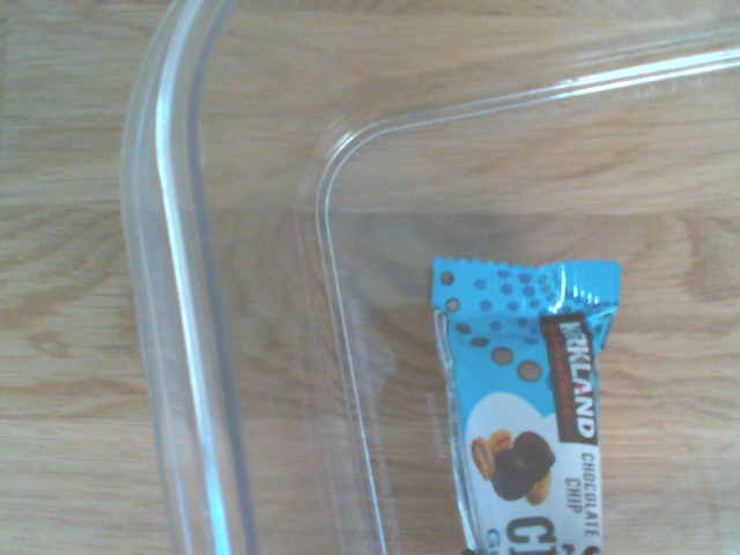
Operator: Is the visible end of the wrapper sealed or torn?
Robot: Sealed
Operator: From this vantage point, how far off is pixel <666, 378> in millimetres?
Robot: 174
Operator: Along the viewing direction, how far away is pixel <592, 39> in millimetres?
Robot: 176
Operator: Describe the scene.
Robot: A clear plastic container sits on a light wood-grain surface, with only part of it in view. At the lower right is a blue and white Kirkland chocolate chip snack bar in its wrapper, cut off by the bottom edge of the photo.
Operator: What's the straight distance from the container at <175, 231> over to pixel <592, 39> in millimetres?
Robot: 114
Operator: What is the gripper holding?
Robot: The gripper can't be clearly seen in this photo, and nothing appears to be held.
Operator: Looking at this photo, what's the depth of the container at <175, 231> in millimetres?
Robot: 173
